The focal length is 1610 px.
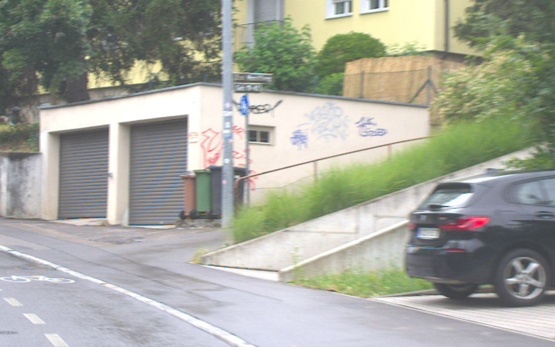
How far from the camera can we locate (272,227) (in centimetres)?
2644

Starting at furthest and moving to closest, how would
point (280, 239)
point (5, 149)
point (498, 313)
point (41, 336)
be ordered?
point (5, 149), point (280, 239), point (498, 313), point (41, 336)

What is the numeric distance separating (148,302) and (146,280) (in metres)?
2.99

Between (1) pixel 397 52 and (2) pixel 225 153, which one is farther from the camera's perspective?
(1) pixel 397 52

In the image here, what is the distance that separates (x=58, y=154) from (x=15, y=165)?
1.20 meters

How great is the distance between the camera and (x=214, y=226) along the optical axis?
105 feet

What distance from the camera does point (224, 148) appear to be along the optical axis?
1323 inches

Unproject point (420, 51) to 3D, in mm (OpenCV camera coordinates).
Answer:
(3846, -3272, 43558)

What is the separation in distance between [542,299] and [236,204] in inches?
573

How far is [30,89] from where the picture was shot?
44.7 meters

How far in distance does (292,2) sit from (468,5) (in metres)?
7.10

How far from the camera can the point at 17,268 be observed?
23.7m

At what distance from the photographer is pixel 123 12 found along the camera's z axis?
143ft

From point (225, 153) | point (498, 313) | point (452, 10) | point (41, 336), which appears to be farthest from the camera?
point (452, 10)

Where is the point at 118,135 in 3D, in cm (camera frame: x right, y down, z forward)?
(-368, -87, 3728)

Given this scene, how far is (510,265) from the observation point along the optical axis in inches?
669

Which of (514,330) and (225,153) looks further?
(225,153)

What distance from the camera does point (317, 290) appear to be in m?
20.6

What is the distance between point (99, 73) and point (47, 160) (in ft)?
28.4

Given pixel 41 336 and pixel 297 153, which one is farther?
pixel 297 153

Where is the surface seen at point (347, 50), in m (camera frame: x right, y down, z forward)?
(1.85, -3.21, 42.61)

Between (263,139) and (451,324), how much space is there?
75.9ft

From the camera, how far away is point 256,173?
31.7 meters
